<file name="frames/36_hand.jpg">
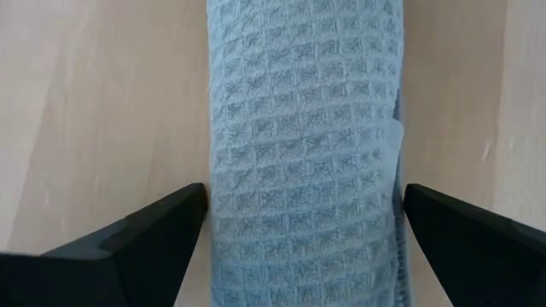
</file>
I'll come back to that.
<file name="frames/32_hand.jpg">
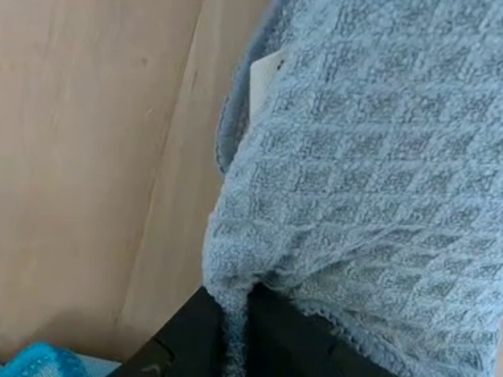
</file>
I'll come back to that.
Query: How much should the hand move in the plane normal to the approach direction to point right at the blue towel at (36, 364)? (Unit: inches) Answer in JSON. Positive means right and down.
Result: {"right_in": -1.9, "down_in": 0.4}
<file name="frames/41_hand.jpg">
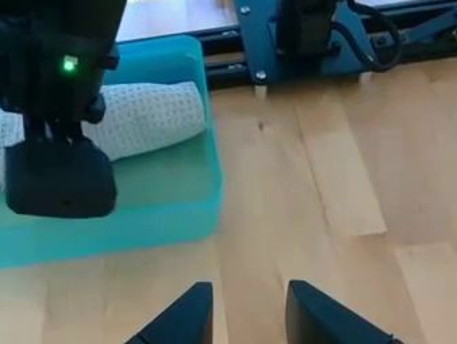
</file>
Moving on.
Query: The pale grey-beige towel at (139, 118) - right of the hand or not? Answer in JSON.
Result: {"result": false}
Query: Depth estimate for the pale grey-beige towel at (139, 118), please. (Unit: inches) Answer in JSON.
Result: {"result_in": 14.6}
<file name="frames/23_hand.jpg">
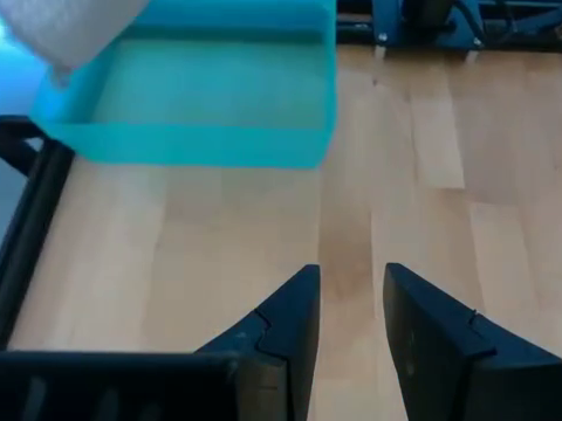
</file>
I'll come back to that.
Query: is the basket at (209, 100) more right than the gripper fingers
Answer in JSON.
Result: {"result": false}
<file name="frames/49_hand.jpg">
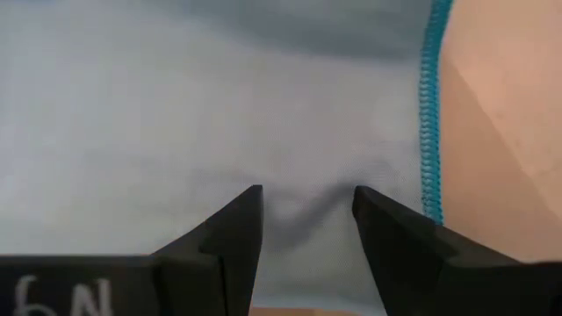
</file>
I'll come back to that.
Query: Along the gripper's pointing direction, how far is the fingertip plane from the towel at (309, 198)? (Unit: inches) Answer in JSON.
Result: {"result_in": 0.3}
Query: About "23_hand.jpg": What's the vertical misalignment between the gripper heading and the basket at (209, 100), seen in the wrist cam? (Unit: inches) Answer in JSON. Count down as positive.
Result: {"down_in": -1.3}
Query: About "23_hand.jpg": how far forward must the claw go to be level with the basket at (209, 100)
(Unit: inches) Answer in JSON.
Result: {"result_in": 12.3}
